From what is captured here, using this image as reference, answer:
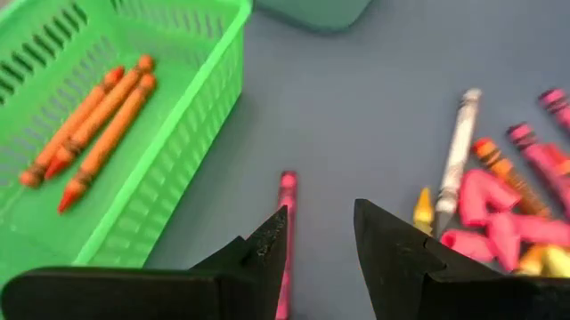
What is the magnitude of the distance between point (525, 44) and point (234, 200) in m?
0.21

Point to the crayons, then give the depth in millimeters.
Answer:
(514, 180), 145 millimeters

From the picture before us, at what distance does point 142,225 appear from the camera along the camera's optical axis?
120 mm

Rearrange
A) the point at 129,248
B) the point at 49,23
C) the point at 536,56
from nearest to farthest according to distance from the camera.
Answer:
the point at 129,248, the point at 49,23, the point at 536,56

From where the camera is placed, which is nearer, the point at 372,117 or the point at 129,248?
the point at 129,248

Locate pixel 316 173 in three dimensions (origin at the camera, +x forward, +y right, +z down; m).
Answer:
(0.158, 0.016, 0.006)

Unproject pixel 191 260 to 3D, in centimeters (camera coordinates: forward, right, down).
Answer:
(14.3, -4.8, 4.8)

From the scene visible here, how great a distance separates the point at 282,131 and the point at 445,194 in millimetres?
93

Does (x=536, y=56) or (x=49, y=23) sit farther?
(x=536, y=56)

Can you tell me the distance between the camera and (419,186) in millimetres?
152

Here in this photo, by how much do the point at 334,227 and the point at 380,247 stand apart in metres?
0.07

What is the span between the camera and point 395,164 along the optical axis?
0.519 feet

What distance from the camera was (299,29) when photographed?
0.20 m

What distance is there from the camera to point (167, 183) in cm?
12.7

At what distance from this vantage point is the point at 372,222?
0.270 feet

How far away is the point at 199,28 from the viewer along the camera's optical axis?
0.508 ft

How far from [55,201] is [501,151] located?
24.7 cm

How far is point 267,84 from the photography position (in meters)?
0.18

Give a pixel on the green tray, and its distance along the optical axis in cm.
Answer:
(191,107), 11.8 cm
